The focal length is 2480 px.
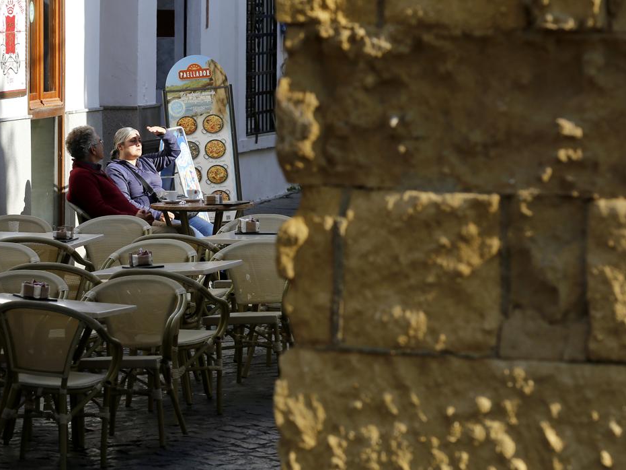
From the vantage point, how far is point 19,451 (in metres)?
13.0

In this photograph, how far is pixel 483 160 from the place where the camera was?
4.19 meters

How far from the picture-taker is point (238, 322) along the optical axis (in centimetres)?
1595

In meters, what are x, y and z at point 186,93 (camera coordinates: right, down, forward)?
(-1.37, -1.54, 26.93)

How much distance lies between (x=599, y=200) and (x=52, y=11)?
72.1 ft

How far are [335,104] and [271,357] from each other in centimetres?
1384

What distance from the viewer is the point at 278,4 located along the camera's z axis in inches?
168

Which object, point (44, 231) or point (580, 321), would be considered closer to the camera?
point (580, 321)

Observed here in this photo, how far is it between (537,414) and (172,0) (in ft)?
100

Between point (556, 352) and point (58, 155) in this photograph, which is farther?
point (58, 155)

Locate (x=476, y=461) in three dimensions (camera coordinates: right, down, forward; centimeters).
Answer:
(28, 39, 424)

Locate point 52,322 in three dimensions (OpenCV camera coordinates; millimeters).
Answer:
(-1260, 422, 12004)

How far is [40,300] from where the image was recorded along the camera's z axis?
12.6 meters

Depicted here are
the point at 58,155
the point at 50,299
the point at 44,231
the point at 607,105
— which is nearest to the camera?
the point at 607,105

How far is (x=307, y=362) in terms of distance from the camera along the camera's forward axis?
171 inches

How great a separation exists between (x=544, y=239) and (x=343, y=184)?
1.23 ft

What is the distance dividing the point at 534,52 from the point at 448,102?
0.18 m

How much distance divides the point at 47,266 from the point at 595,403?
1084cm

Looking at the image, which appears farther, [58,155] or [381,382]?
[58,155]

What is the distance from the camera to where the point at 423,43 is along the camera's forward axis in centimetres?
419

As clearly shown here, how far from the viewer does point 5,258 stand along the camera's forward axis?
16.2 m

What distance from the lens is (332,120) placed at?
4.27m

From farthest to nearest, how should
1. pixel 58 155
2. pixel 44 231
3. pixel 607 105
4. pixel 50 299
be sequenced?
pixel 58 155
pixel 44 231
pixel 50 299
pixel 607 105
